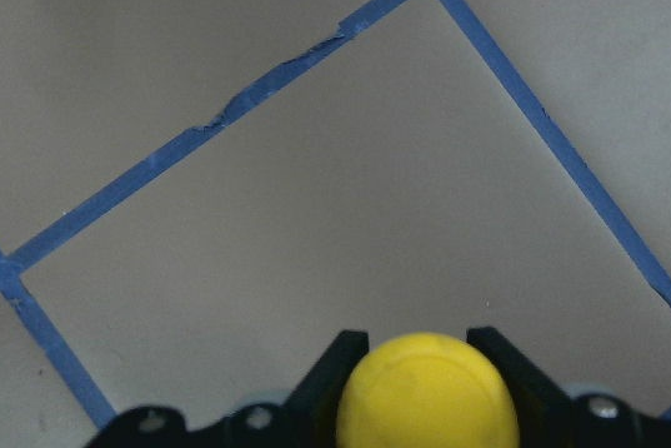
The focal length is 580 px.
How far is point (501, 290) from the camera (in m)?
0.272
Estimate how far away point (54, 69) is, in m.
0.266
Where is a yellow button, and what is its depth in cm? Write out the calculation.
Position in the image: (424, 391)
Endpoints: (344, 390), (507, 390)
Size in pixels = 507 - 344 = 163 px
Actual size ≈ 3.6 cm
Distance from the camera = focal length · actual size / size in pixels = 580 · 3.6 / 163 = 12.8 cm
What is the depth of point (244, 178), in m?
0.268
